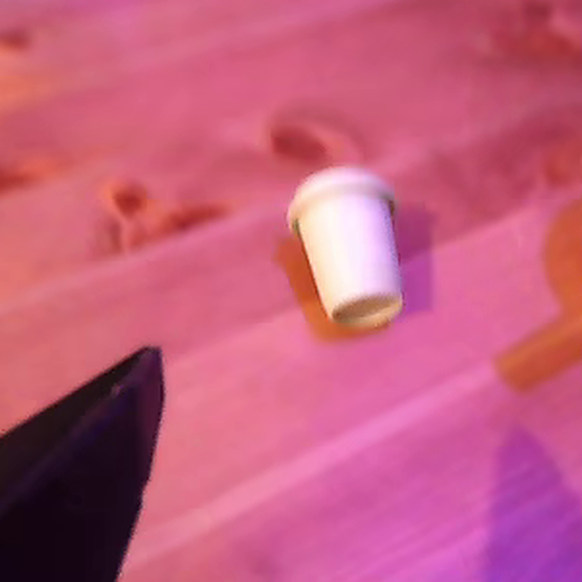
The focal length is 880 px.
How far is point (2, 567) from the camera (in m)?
0.087
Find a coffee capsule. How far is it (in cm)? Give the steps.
Position in the image: (349, 246)
Edges: (337, 167), (351, 327)
Apparent size = √((351 − 337)² + (327 − 167)²) = 161 px
True size ≈ 5.0 cm
Depth = focal length × true size / apparent size = 880 × 5.0 / 161 = 27.3 cm
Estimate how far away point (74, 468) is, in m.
0.101
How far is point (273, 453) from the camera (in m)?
0.243
